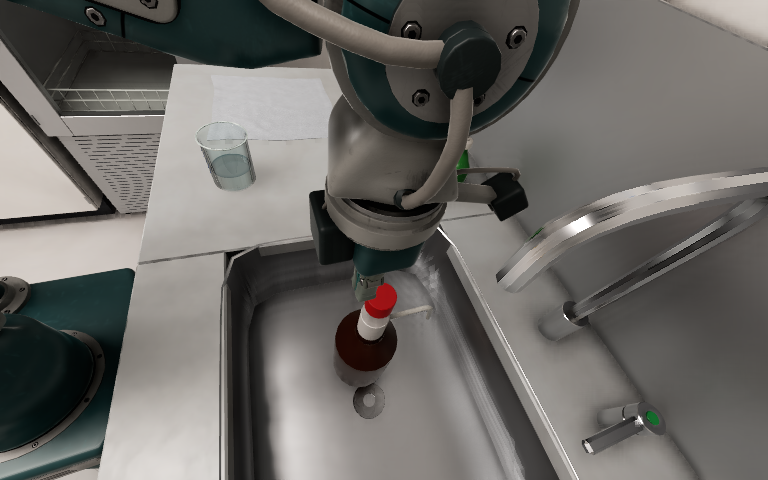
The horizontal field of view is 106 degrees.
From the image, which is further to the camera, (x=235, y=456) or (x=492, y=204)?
(x=235, y=456)

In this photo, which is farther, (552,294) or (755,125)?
(552,294)

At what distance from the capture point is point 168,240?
0.503 metres

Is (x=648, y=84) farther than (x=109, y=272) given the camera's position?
No

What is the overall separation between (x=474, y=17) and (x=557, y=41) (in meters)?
0.029

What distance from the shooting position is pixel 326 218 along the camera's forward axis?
15.8 cm

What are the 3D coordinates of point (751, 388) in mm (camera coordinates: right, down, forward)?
(445, 180, 355)

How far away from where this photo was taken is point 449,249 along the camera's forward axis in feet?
2.014

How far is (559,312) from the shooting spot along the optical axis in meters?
0.473

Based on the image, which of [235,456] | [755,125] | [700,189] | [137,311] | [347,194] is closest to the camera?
[347,194]

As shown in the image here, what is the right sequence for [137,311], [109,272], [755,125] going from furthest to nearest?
[109,272], [137,311], [755,125]

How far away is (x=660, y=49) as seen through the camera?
1.277 feet

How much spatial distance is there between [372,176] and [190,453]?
0.421m

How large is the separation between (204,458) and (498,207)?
0.427 metres

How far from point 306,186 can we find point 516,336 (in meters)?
0.501

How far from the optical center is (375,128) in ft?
0.340

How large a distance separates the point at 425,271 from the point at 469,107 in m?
0.665

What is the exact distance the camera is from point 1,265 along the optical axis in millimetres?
1287

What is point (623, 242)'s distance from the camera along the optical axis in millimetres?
467

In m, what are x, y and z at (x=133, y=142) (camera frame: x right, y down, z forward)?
(-1.073, -0.418, 1.255)

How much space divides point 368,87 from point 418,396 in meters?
0.637

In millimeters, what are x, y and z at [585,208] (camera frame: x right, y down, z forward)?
(116, -18, 169)

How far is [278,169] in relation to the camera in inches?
25.52
